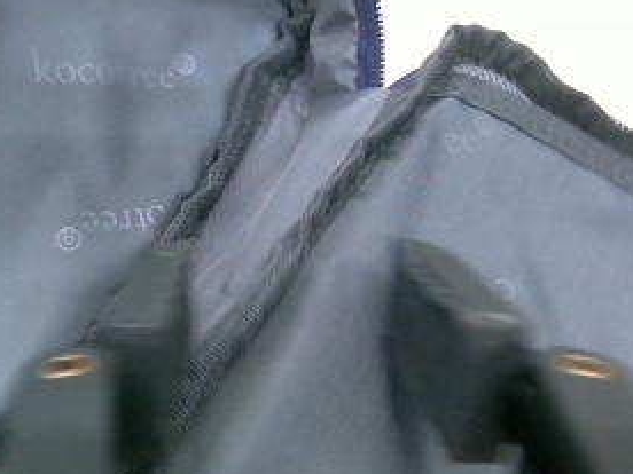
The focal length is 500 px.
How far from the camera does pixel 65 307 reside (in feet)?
0.374

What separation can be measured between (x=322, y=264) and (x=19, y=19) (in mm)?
129

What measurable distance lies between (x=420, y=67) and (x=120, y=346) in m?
0.135

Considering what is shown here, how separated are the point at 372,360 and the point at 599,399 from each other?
0.157 ft

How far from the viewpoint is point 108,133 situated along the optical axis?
15.0 cm

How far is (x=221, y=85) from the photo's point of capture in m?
0.166

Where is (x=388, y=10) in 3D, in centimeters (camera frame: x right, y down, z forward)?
(2.5, -8.1, 18.4)

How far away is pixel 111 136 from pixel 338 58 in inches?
3.11

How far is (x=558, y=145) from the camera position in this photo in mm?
170

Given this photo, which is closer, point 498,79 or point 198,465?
point 198,465

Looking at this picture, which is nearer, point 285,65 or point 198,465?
point 198,465

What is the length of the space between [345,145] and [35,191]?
0.293ft

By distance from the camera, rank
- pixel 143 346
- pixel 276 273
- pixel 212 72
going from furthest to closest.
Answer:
pixel 212 72
pixel 276 273
pixel 143 346

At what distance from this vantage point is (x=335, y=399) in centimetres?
10.0

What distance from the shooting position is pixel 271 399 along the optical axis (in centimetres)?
9.6

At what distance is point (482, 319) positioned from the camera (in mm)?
77

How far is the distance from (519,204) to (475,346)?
3.63 inches

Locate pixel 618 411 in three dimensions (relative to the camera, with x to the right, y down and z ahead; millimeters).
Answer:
(36, 21, 65)

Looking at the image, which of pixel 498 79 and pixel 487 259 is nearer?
pixel 487 259

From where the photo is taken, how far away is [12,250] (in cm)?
12.4

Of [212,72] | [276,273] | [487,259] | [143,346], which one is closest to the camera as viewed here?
[143,346]

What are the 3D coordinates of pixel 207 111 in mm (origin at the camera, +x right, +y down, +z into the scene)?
(-36, -42, 162)

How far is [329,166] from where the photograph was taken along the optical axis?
0.444 ft
